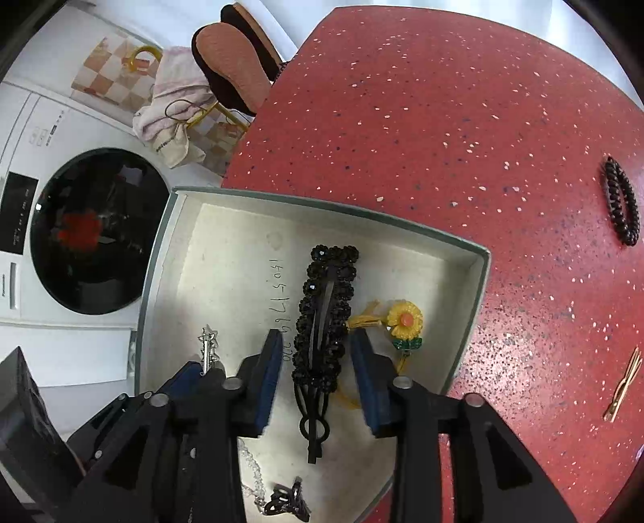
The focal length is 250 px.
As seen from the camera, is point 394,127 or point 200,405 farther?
point 394,127

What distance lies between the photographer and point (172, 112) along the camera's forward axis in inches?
14.00

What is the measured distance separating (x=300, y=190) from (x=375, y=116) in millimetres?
76

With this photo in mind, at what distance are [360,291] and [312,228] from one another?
4.7 cm

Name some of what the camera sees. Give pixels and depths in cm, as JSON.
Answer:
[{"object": "red speckled table", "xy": [462, 120], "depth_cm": 11.7}]

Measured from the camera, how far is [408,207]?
0.129 meters

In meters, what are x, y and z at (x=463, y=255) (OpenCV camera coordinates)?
(0.064, -0.009, 0.094)

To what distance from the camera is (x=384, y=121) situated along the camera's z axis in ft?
0.456

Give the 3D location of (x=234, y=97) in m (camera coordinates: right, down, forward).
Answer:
(-0.154, -0.339, 0.366)

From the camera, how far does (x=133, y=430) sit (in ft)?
0.156

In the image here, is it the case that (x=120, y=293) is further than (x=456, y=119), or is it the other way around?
(x=120, y=293)

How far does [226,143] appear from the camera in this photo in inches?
29.96

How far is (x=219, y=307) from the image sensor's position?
168 millimetres

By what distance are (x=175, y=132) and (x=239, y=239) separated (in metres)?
0.414

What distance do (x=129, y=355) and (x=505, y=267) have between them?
105.0 centimetres

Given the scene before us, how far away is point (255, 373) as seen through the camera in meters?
0.084

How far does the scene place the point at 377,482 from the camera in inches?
4.31
